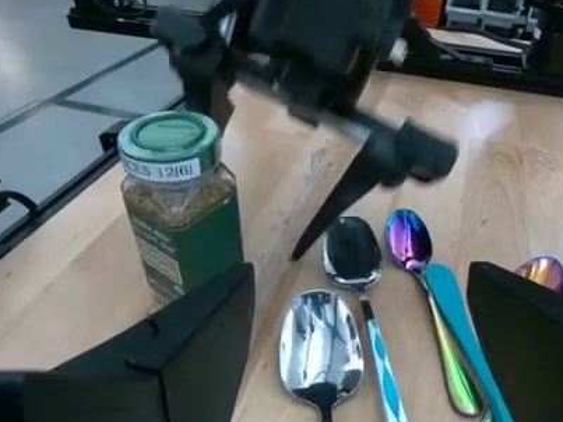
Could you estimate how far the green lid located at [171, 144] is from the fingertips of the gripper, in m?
0.121 metres.
